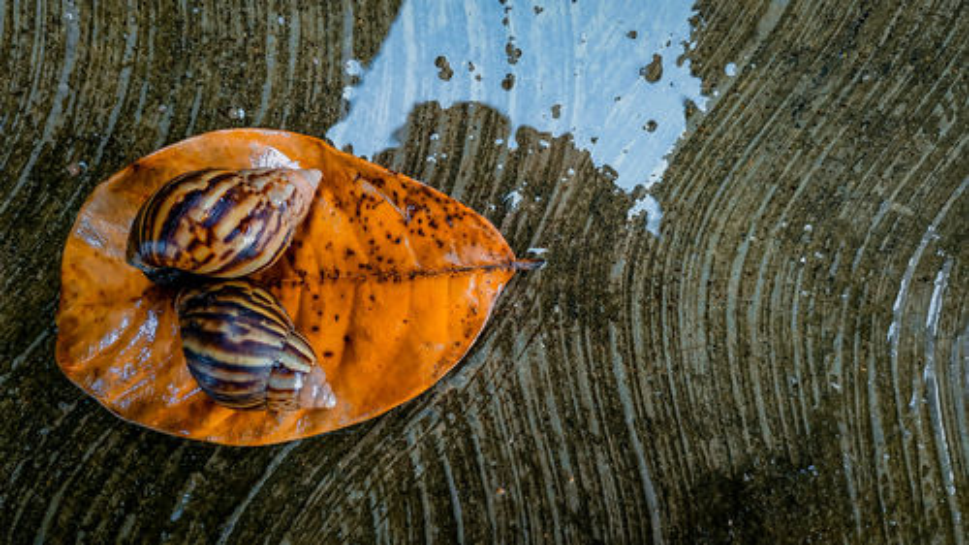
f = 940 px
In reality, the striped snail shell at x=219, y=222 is 3 cm wide.
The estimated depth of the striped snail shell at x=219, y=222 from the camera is 25 cm.
